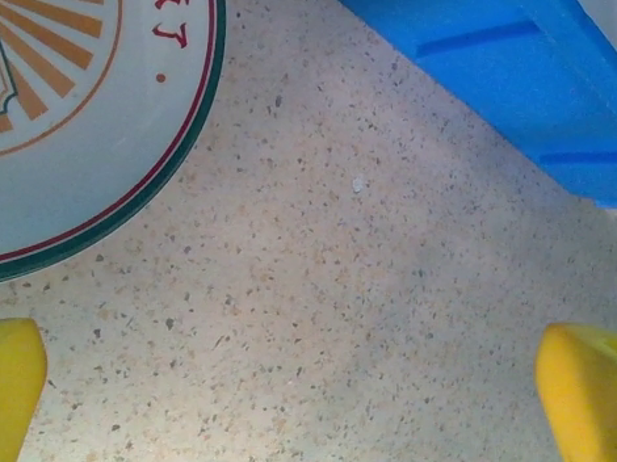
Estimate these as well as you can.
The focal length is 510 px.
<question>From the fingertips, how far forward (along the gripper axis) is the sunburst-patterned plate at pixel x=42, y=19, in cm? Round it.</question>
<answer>10 centimetres</answer>
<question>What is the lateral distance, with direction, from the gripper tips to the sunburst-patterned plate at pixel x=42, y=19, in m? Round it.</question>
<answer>Left: 0.08 metres</answer>
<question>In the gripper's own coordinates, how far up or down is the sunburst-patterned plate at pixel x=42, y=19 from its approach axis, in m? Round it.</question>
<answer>Up: 0.04 metres</answer>
